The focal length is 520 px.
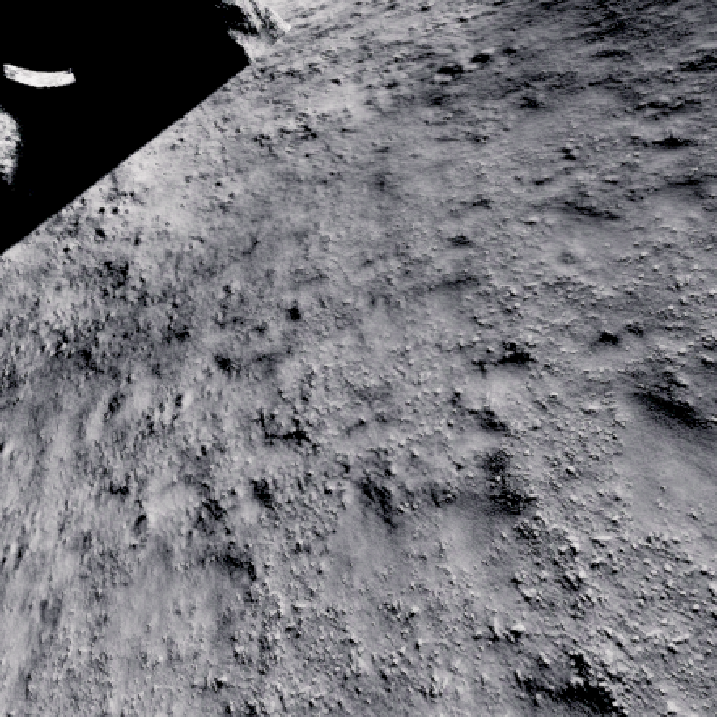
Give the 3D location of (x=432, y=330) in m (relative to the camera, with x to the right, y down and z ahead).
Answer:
(1.34, -0.52, 9.01)

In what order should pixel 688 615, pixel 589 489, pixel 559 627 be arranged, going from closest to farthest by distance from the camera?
pixel 688 615 < pixel 559 627 < pixel 589 489

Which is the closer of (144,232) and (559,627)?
(559,627)

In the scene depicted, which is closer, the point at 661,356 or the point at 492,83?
the point at 661,356

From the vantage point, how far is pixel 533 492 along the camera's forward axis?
252 inches

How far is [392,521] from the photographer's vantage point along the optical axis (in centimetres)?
740

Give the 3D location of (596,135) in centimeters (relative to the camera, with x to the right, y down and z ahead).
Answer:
(468, -440, 928)

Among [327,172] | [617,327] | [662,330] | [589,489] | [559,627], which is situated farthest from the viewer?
[327,172]

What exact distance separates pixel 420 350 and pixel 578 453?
338 cm

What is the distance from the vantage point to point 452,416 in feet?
25.5

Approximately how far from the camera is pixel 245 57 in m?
26.7

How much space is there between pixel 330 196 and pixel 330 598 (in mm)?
10156

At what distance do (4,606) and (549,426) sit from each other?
10608 mm

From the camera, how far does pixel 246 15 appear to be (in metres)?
26.4

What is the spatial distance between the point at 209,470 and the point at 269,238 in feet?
22.4

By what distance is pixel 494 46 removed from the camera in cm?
1390

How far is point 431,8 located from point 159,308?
49.1 ft

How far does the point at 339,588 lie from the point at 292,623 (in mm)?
778

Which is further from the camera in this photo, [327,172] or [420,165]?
[327,172]

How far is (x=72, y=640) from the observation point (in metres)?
9.61

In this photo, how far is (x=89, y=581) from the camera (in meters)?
10.2

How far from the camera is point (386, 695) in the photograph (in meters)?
6.22

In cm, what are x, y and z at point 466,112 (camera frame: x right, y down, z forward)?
(283, -643, 1263)
